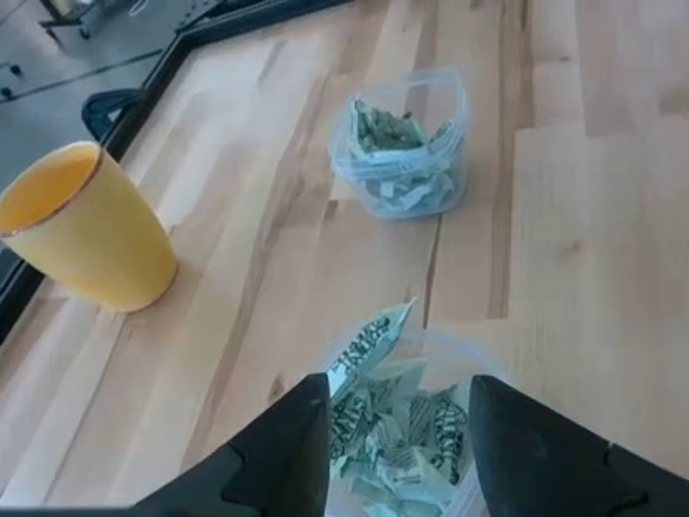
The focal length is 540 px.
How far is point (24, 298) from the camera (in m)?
0.460
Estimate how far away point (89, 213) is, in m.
0.328
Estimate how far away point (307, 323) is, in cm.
33.1
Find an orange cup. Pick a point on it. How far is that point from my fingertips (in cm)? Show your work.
Where the fingertips would meet: at (402, 398), depth ≈ 11.0 cm
Orange cup: at (72, 218), depth ≈ 32.2 cm
Ahead = object depth - fingertip depth = 32.2 - 11.0 = 21.2 cm
Right of the fingertips ≈ -17.9 cm
Down from the fingertips ≈ -7.1 cm
Total distance = sqrt(ahead^2 + right^2 + down^2) = sqrt(21.2^2 + (-17.9)^2 + (-7.1)^2) = 28.6 cm
